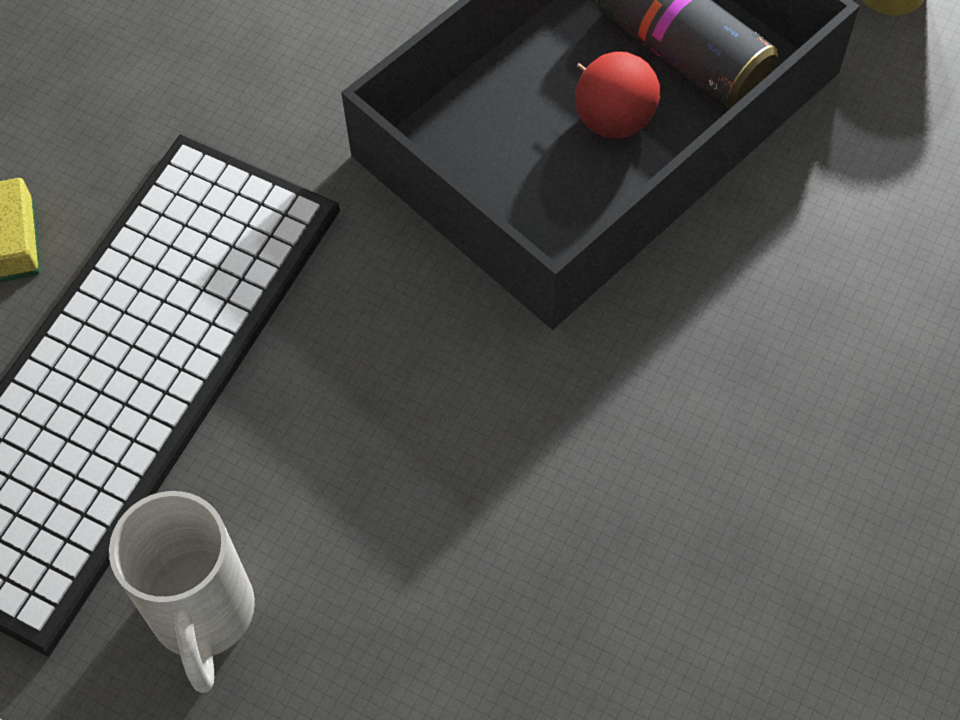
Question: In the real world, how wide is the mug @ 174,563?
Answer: Around 6.3 centimeters.

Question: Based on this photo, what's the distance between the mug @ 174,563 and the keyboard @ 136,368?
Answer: Around 13.7 centimeters.

